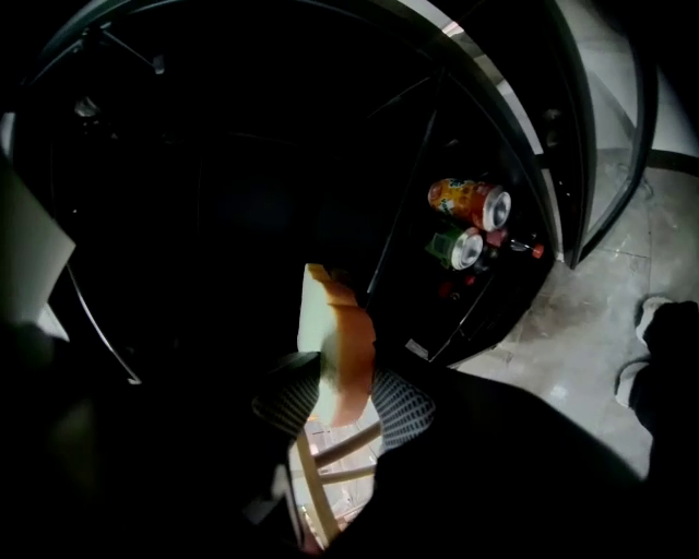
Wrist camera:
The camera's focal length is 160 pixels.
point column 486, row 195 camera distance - 0.16 meters
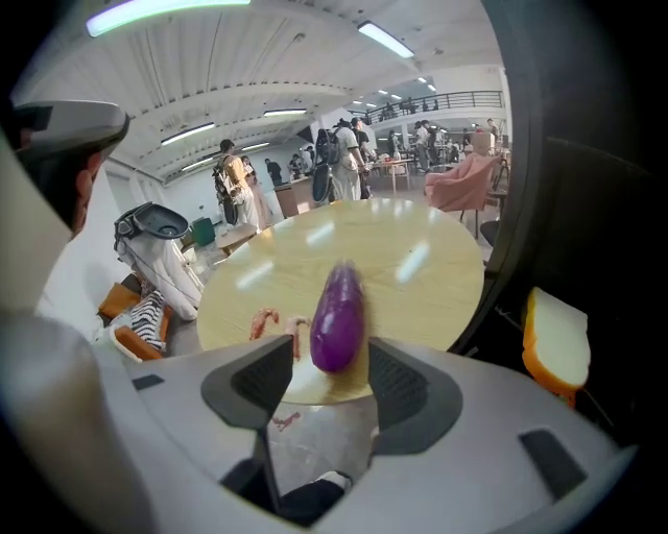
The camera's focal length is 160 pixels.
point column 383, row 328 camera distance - 0.15 meters
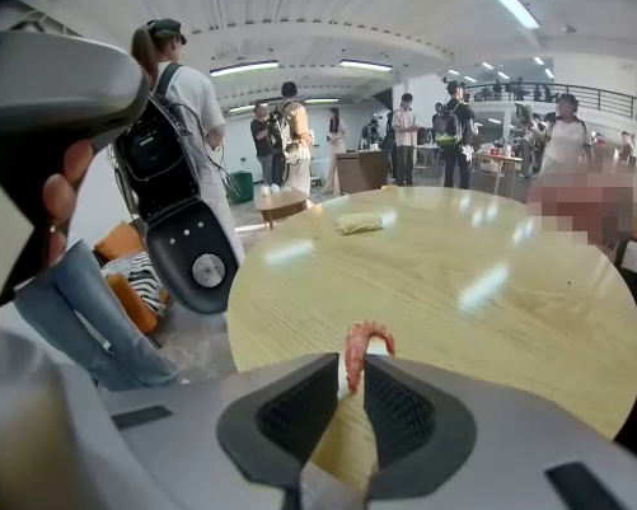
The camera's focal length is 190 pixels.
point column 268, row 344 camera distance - 0.16 meters
